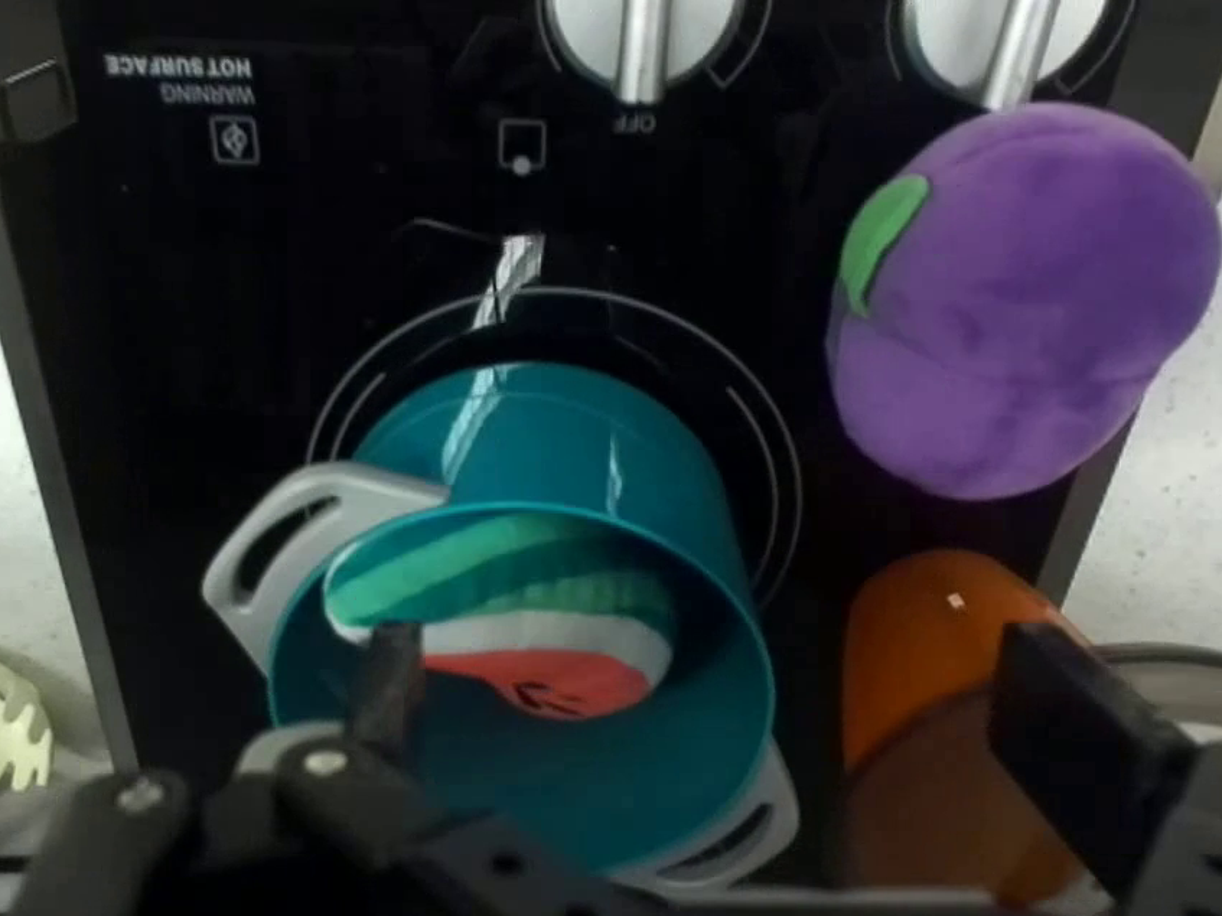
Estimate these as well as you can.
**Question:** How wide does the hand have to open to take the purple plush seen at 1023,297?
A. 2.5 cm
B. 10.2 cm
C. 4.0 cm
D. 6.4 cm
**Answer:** D.

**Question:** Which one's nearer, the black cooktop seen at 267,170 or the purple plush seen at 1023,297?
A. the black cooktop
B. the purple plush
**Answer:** B.

